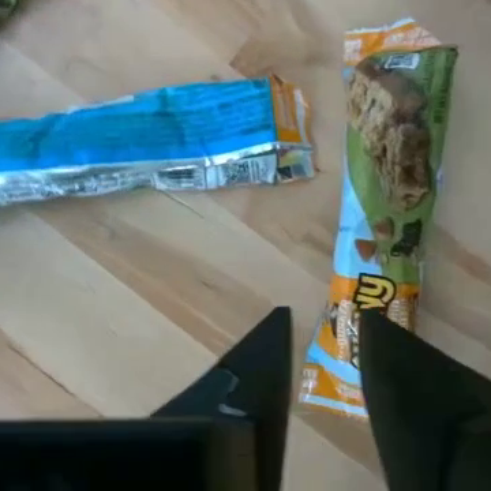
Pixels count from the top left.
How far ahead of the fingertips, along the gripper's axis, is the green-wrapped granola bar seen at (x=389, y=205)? 48 millimetres.
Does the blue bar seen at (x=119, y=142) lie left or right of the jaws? Left.
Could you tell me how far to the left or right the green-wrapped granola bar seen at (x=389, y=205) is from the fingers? Right 25 millimetres.
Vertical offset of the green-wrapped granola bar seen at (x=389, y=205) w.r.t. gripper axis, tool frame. Up 19 millimetres.
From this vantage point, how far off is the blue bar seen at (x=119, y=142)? 150 millimetres.
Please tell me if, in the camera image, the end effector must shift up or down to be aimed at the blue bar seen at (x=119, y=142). Up.
